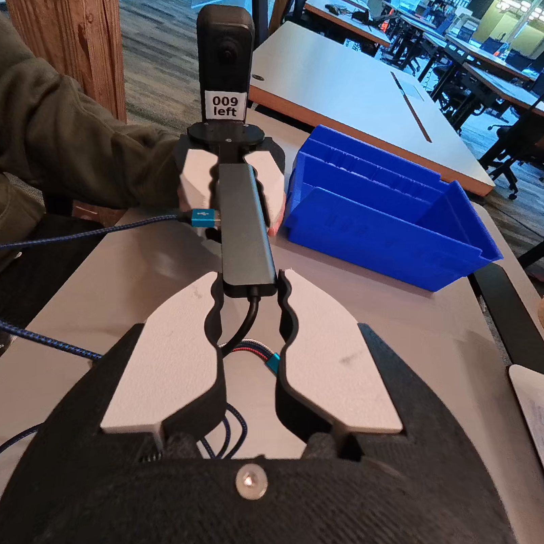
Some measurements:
In the comparison between the blue bin at pixel [384, 219] and the point at [143, 523], the closer to the camera is the point at [143, 523].
In this image, the depth of the point at [374, 119] is roughly 85 cm.
Checking the point at [309, 232] against the point at [493, 28], the one with less depth is the point at [309, 232].
The point at [91, 302] sits 26 cm from the camera.
In this image, the depth of the point at [340, 257] is roughly 44 cm.
